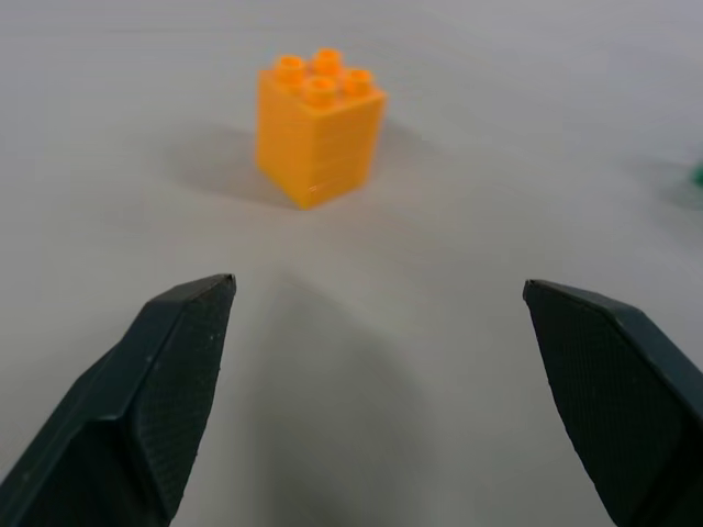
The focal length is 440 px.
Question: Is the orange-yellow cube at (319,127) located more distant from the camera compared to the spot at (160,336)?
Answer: Yes

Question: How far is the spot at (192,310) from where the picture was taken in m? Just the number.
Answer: 0.074

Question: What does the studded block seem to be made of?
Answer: It seems to be made of plastic.

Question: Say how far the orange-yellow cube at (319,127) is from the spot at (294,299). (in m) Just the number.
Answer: 0.057

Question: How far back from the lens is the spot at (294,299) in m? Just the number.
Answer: 0.124

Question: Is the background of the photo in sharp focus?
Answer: No, the background looks soft and slightly blurry.

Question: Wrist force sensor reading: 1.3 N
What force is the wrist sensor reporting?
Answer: 1.3 N

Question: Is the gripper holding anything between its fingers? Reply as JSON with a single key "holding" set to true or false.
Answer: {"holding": false}

